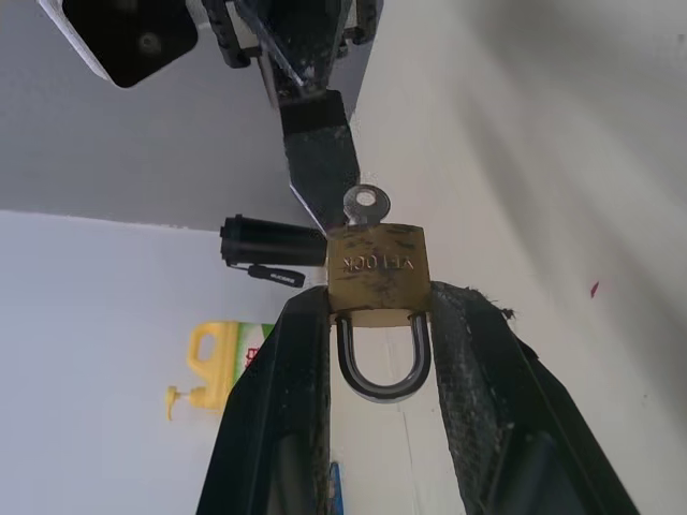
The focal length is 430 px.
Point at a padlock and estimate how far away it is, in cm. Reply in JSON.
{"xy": [378, 267], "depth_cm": 9.6}
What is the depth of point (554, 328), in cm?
18.9
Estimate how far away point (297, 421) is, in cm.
6.1
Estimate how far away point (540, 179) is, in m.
0.208
